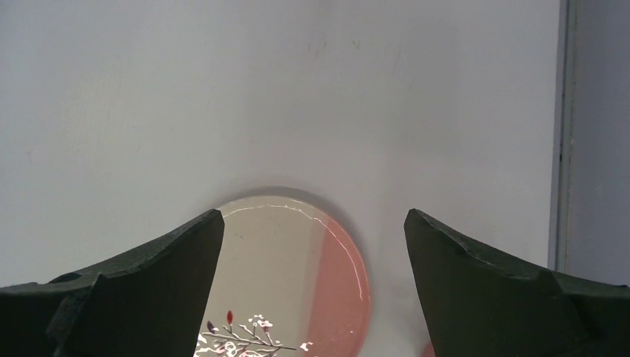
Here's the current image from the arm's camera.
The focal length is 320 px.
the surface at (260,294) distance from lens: 0.32 m
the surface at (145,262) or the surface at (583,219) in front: The surface at (145,262)
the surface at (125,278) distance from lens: 0.07 m
